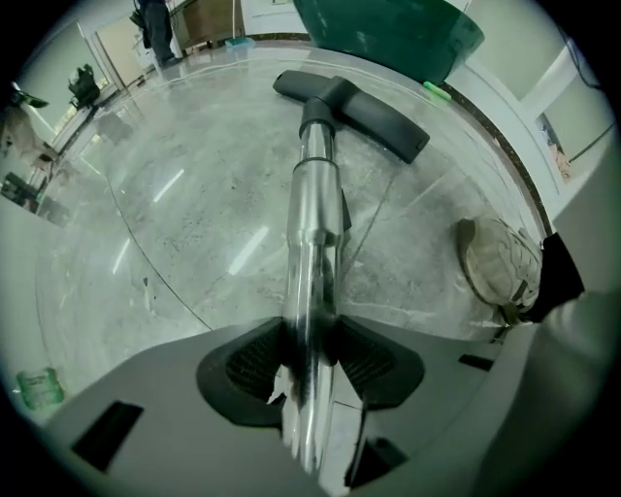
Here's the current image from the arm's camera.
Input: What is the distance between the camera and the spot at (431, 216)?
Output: 152mm
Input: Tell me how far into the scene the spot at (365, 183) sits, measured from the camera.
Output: 152mm
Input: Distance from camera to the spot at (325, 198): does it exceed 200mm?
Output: no
